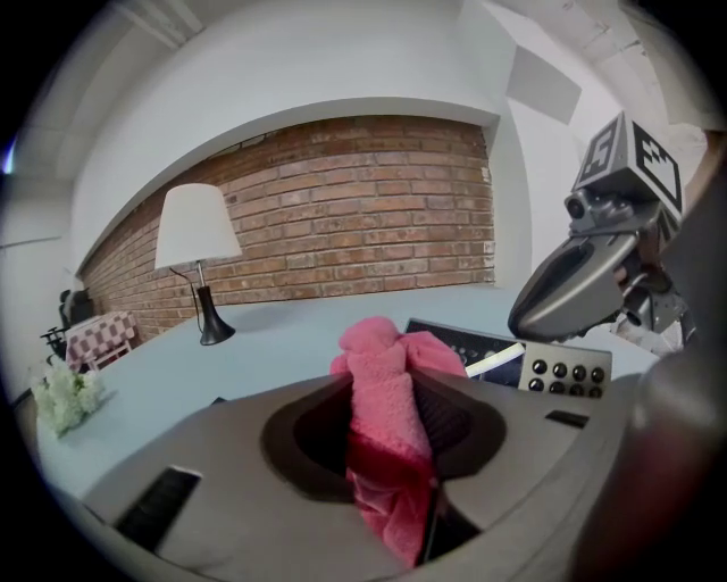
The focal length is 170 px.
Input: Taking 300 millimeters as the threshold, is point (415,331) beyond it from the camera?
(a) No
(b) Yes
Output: a
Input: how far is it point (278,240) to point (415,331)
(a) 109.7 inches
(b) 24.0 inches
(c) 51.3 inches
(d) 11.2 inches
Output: b
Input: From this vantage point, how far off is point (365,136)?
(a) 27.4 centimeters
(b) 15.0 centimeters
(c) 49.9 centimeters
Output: c
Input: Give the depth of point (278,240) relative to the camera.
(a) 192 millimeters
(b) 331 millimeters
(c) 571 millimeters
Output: c
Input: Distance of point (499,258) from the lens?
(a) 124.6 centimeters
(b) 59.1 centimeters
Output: b
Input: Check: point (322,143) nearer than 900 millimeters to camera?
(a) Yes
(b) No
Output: a
